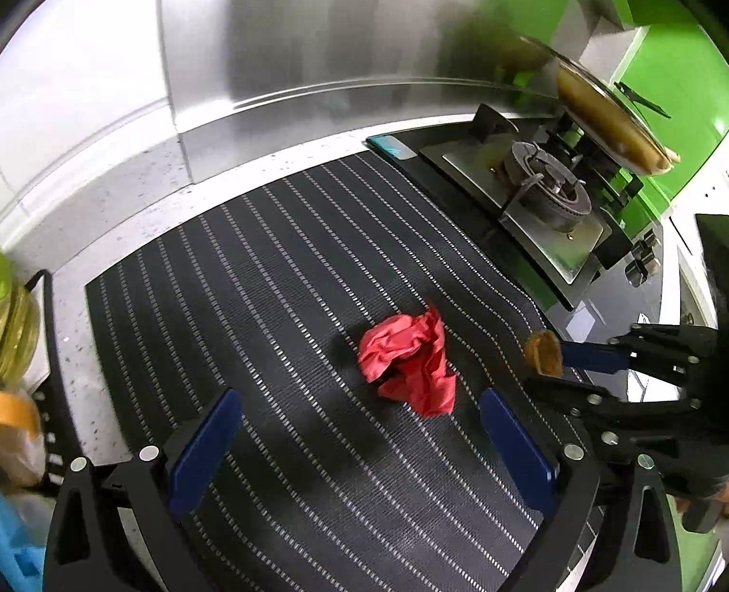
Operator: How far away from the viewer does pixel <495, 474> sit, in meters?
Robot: It's roughly 0.149 meters from the lens.
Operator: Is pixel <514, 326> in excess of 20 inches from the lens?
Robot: nope
